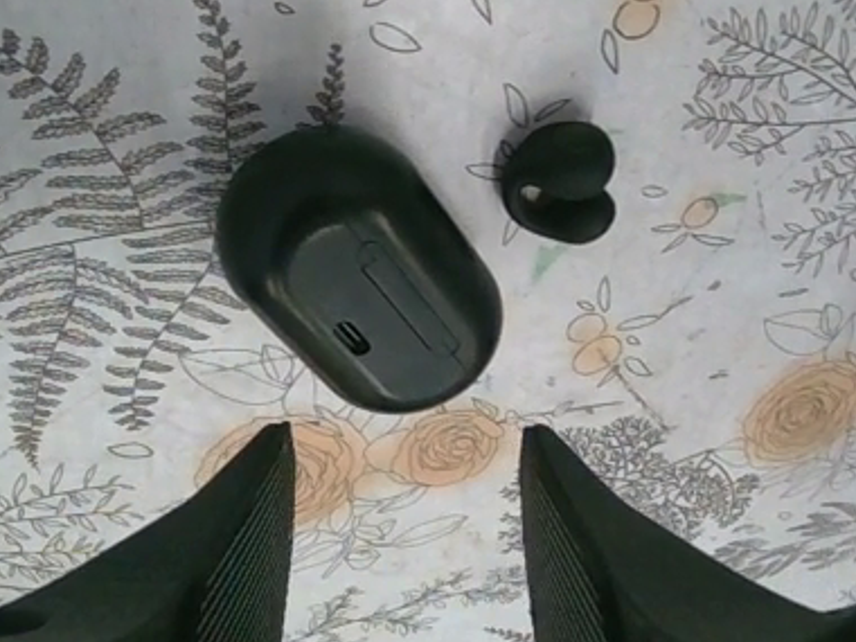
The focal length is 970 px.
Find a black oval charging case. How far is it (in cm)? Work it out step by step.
Pixel: (354, 266)
Edges: (287, 343), (433, 196)
Apparent size = sqrt((433 - 287)^2 + (343 - 196)^2) = 207 px
Real size ≈ 3.7 cm
Depth = focal length * real size / apparent size = 970 * 3.7 / 207 = 17.3 cm
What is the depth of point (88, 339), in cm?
19.0
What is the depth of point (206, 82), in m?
0.17
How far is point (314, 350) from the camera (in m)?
0.18
